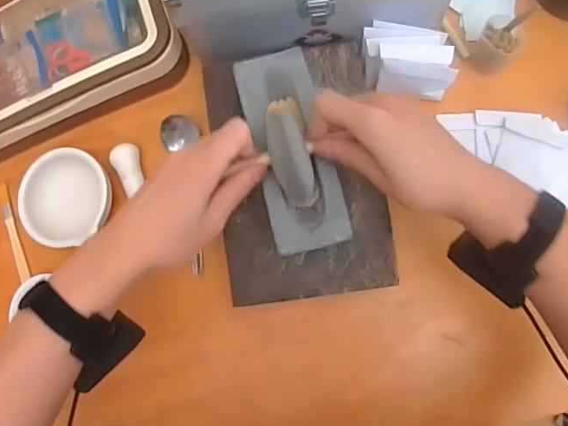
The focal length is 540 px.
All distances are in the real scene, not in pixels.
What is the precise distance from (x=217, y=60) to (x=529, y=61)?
32.6 centimetres

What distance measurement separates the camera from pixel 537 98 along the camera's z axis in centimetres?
51.0

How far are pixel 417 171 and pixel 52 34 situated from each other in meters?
0.384

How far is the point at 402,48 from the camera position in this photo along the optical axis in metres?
0.451

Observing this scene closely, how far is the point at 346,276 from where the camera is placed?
0.460m

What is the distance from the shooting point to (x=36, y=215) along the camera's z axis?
485mm

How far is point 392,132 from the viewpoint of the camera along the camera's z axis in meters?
0.341

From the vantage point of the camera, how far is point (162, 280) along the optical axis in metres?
0.503

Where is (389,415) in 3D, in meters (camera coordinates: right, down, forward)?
(0.106, 0.193, 0.484)

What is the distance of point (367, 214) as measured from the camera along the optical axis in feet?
1.516

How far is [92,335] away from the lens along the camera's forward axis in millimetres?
398

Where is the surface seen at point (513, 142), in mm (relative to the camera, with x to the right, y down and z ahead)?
(219, -70, 471)

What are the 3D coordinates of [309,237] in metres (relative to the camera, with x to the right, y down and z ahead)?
(0.020, 0.019, 0.415)

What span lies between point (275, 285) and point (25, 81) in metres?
0.328

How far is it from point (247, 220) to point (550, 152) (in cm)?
29.0

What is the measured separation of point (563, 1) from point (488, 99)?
0.509 feet

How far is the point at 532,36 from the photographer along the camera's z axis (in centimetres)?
51.2
